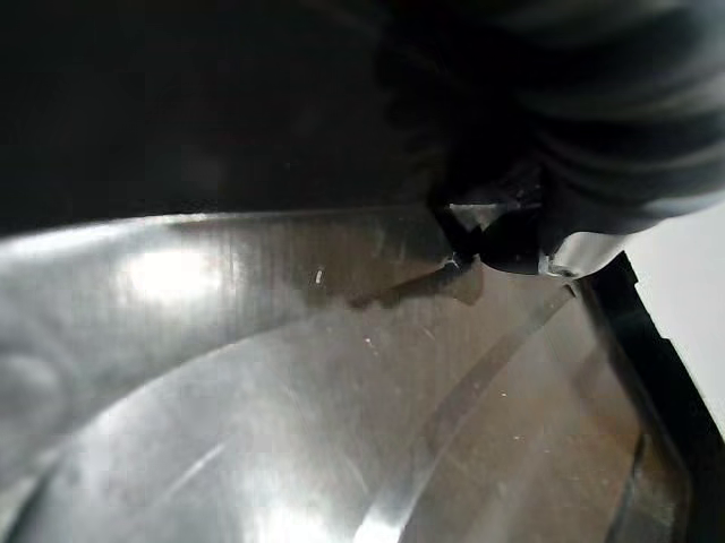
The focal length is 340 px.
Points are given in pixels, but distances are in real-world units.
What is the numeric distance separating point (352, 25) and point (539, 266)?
7.0 centimetres

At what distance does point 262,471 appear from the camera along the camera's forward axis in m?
0.067

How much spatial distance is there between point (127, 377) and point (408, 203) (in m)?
0.073

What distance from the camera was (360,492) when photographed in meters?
0.076

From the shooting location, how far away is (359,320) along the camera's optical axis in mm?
89

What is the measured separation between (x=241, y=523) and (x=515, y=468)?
0.085 metres

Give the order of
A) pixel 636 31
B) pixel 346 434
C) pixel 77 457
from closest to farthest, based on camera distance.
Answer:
pixel 636 31, pixel 77 457, pixel 346 434

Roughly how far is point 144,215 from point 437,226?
0.075 metres

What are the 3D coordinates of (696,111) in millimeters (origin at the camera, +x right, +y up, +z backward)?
(36, 19, -39)

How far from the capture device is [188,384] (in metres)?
0.066

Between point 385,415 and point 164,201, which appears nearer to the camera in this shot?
point 164,201

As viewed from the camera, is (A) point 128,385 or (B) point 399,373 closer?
(A) point 128,385

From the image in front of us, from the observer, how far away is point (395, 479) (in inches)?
3.25

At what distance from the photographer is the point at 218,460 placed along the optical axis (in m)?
0.064

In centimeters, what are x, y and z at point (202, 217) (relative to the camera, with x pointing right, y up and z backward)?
(-3.5, 1.3, -7.1)

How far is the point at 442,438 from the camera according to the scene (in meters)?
0.096

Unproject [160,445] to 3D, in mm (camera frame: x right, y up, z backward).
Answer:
(-37, -28, -60)

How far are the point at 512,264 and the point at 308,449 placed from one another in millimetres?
70

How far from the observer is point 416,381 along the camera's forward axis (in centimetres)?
9.6

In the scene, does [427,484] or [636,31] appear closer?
[636,31]

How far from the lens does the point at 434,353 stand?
0.336ft

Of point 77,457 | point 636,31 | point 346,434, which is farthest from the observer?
point 346,434
